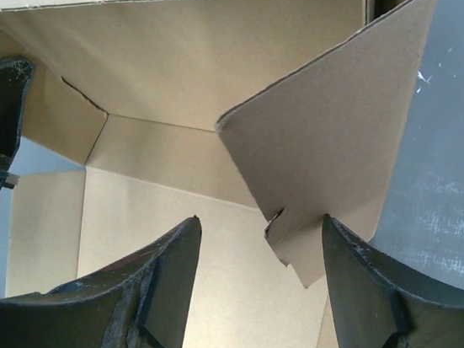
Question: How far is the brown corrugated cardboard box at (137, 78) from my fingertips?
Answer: approximately 16.3 cm

